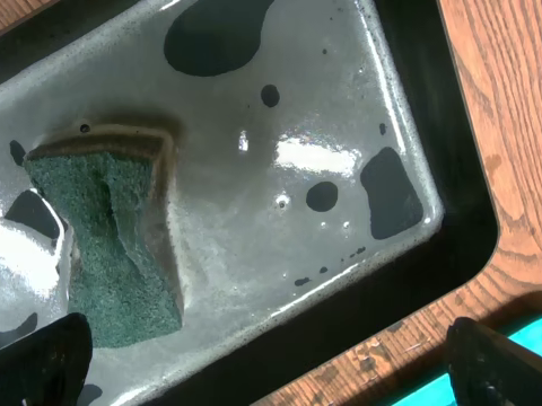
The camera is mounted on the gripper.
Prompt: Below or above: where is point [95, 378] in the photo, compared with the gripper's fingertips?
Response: Below

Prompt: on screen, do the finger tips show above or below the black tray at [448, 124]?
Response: Below

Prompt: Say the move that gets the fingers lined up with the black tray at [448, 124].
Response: 8.1 cm to the right and 3.2 cm up

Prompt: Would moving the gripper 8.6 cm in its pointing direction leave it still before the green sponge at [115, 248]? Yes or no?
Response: No

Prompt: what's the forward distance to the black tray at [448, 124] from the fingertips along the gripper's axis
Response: ~9.1 cm

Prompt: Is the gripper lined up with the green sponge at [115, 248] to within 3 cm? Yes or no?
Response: No

